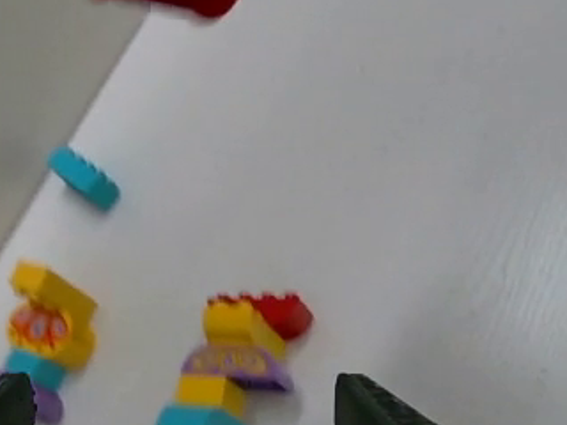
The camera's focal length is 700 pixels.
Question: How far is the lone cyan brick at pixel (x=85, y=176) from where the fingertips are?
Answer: 17.2 in

